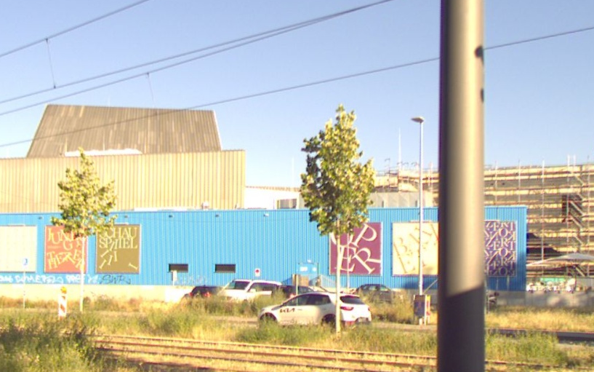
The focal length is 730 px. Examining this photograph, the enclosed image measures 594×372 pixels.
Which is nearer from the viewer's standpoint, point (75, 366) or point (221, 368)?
point (75, 366)

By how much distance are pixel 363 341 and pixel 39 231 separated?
56.4m

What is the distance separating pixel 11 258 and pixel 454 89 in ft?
223

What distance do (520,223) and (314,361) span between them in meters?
50.4

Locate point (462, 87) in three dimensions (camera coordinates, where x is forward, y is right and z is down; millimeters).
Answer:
(5542, 1185, -674)

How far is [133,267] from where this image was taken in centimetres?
6490

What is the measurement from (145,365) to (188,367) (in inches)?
36.9

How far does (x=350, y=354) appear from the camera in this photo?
15658mm

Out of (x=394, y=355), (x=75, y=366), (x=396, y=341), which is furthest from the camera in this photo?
(x=396, y=341)

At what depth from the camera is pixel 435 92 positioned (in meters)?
5.67

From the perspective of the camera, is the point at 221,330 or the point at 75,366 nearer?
the point at 75,366

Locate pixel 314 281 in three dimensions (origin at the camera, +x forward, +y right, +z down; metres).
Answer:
(62.47, 1.44, 7.96)

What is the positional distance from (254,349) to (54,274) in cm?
5475

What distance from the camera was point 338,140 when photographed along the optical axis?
20.1 m

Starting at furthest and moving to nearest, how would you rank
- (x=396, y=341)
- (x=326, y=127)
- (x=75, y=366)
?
1. (x=326, y=127)
2. (x=396, y=341)
3. (x=75, y=366)

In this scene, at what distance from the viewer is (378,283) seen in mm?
61591

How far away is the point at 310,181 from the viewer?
19.8 m

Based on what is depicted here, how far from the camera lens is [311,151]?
2001 centimetres

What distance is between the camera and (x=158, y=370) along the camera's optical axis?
11.3 metres

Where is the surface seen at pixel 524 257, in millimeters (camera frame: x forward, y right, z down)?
(60319, 18107, 5694)

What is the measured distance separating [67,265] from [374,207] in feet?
170

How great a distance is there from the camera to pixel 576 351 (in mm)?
16460

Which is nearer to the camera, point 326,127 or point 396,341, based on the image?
point 396,341
